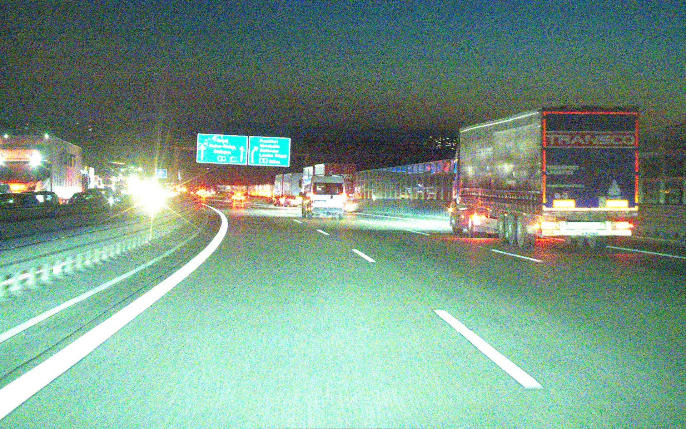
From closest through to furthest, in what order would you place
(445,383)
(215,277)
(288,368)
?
(445,383) < (288,368) < (215,277)

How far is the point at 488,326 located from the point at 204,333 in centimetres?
327

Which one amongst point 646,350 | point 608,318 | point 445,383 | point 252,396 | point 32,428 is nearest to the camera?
point 32,428

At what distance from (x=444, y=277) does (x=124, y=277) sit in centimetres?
585

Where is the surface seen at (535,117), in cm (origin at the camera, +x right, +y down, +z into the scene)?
(539, -256, 3394)

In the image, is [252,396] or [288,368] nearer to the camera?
[252,396]

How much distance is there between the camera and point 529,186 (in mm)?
30575

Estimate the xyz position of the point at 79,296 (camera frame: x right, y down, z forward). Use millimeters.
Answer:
(-3552, 1167, 16663)

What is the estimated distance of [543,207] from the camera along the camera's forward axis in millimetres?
32873

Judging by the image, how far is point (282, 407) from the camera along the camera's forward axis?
870cm

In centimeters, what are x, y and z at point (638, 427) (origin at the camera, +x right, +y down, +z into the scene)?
(197, 143, 810)

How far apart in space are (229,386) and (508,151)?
2915 cm

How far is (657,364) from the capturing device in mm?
10963

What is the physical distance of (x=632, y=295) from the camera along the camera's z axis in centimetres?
1835

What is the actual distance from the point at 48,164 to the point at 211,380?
51.4 metres

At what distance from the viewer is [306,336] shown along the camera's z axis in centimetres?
1302

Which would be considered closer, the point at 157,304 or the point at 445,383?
the point at 445,383

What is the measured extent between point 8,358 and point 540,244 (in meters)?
23.9

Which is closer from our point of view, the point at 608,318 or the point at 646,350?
the point at 646,350

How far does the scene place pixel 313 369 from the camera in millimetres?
10685

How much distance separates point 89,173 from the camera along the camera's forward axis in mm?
72856

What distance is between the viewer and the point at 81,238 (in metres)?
18.8

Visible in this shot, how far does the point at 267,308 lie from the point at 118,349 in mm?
4429
